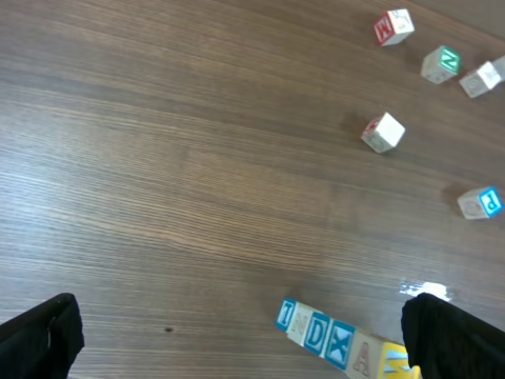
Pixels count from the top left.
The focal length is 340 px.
- closer_to_gripper the white cube seen at <384, 132> or the wooden letter cube seen at <392, 27>: the white cube
